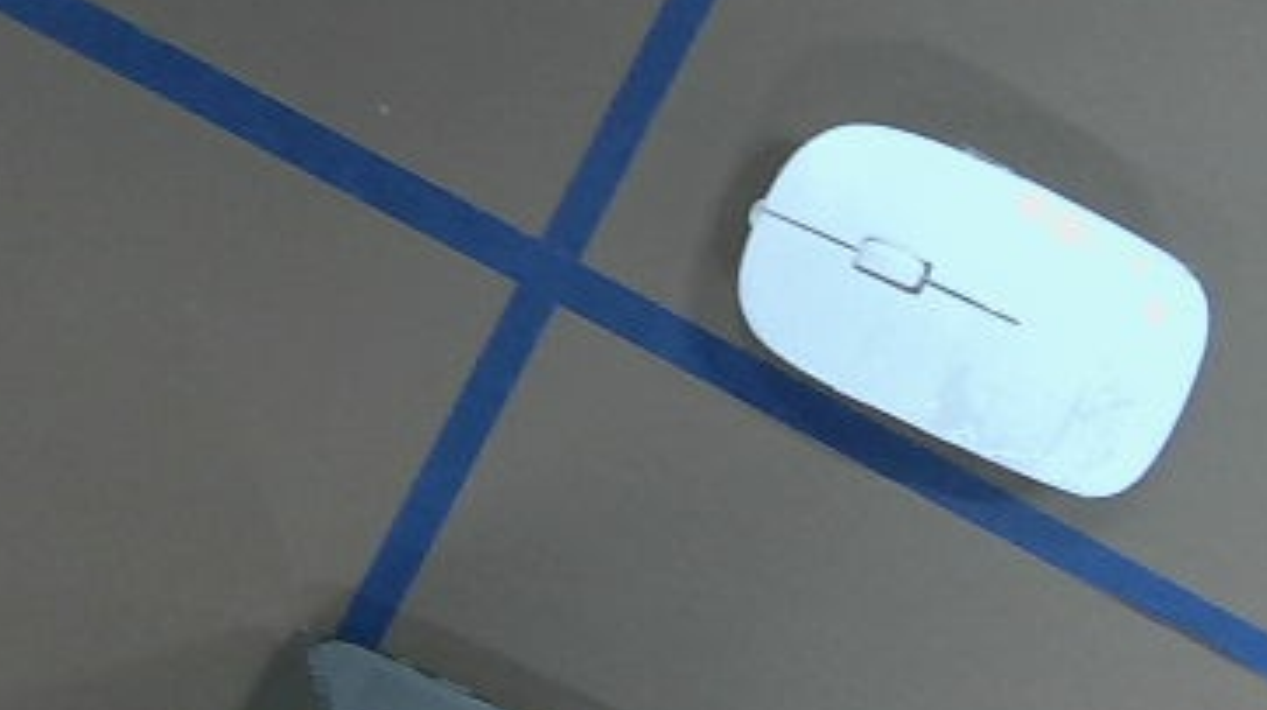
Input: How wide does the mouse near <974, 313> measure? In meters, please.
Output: 0.058 m
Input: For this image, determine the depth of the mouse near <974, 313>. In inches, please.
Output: 13.7 in
